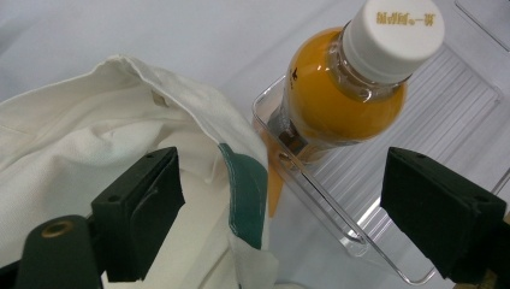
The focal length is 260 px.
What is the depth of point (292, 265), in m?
0.223
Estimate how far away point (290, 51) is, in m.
0.273
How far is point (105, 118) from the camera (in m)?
0.189
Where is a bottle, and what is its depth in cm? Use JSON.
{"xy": [353, 65], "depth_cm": 9.6}
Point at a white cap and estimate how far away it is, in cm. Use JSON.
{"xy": [393, 34], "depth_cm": 8.5}
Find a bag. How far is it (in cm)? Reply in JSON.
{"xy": [100, 101], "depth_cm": 17.9}
